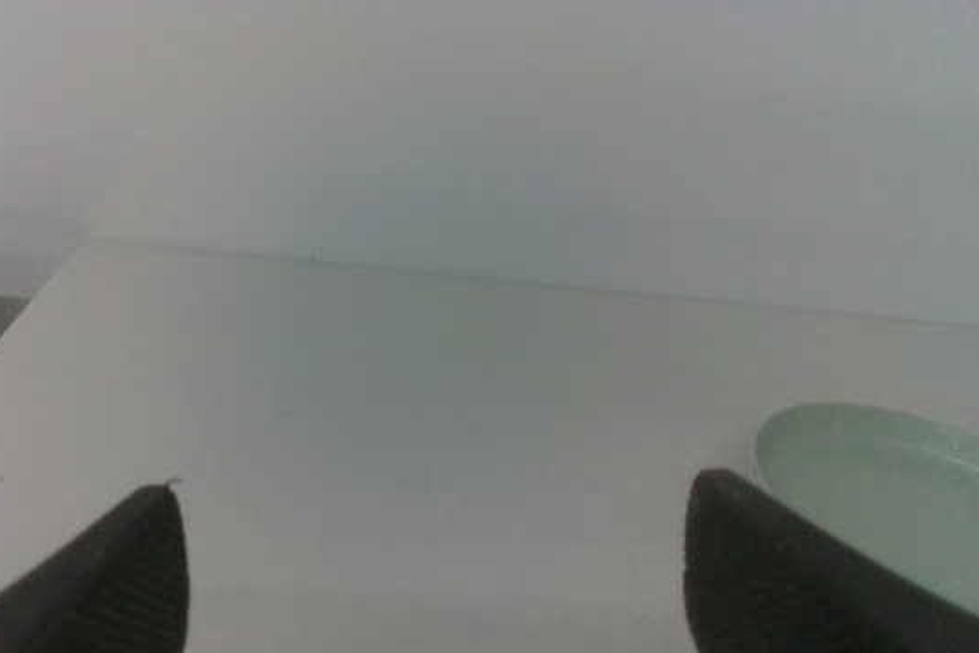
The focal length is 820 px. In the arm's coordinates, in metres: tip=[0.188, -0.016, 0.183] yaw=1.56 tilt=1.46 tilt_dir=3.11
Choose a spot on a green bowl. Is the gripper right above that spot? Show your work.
Green bowl: at (892, 494)
Going straight down, the gripper lands: below the image
Offset right in the image ≈ 0.284 m
Offset up in the image ≈ 0.253 m
Image right, in the arm's axes = (cos(yaw), sin(yaw)) = (cos(1.56), sin(1.56)) = (0.011, 1.000)
Image up, in the arm's axes = (-sin(yaw), cos(yaw)) = (-1.000, 0.011)
Move = offset right · image right + offset up · image up = 0.284 · (0.011, 1.000) + 0.253 · (-1.000, 0.011) = (-0.250, 0.287) m
New position = tip + move = (0.188, -0.016) + (-0.250, 0.287) = (-0.062, 0.271) m
Distance to move = √((-0.250)² + 0.287²) = 0.381 m
Lined up (within 0.02 m)? 0.381 ≥ 0.02, so no
